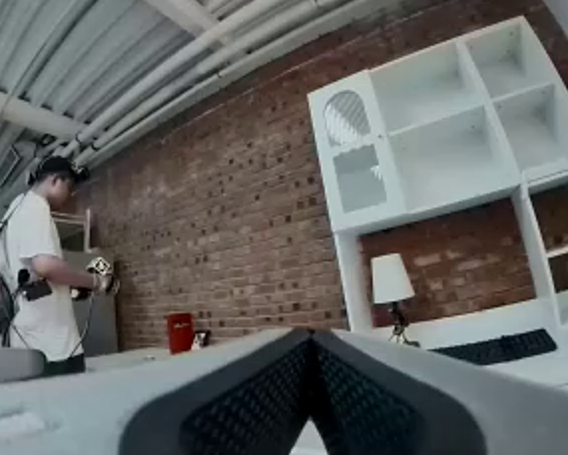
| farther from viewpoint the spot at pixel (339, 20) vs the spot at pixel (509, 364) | The spot at pixel (339, 20) |
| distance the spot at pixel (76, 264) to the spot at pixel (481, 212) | 2757 millimeters |
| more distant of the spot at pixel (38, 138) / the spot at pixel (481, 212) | The spot at pixel (38, 138) |
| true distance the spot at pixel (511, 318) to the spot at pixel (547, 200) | 503 millimeters |
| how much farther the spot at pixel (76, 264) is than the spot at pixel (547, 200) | 1248 millimeters |
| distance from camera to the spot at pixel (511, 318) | 982 millimeters |
